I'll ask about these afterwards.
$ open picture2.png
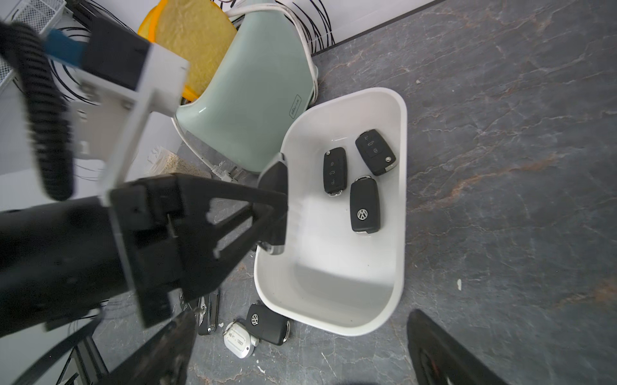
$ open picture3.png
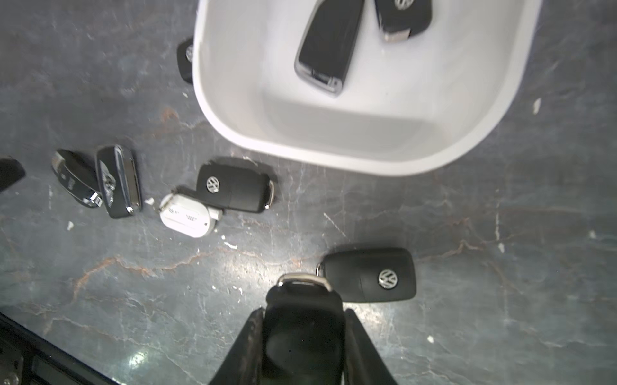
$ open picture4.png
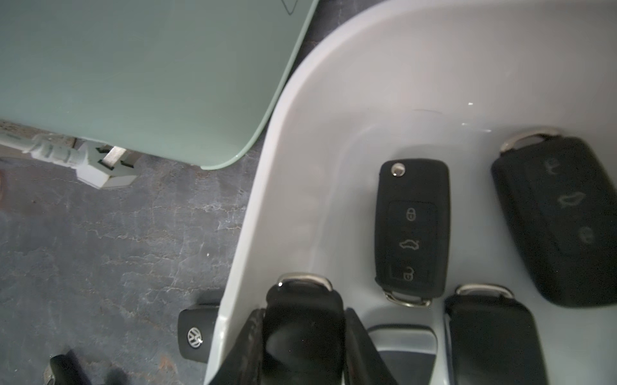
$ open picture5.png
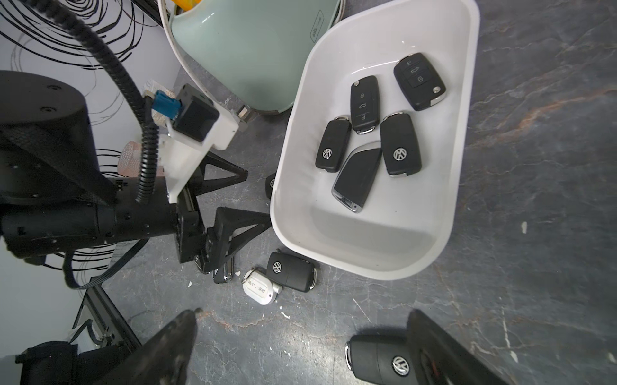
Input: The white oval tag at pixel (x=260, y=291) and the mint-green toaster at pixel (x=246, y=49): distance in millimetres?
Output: 273
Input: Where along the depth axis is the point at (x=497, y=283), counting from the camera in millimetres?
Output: 172
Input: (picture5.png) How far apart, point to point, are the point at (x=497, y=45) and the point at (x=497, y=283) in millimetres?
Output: 212
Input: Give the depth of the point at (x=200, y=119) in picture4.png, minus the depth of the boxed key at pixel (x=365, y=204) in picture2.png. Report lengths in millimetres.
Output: -154
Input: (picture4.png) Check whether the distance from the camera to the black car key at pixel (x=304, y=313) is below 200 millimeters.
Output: yes
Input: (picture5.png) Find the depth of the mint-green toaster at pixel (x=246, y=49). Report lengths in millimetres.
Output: 249
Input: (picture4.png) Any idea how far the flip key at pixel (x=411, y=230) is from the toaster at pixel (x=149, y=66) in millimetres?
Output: 125
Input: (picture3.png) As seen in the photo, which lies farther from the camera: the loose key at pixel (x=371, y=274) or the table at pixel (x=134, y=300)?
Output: table
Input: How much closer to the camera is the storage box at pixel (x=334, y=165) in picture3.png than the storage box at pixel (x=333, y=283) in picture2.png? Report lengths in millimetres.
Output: 150
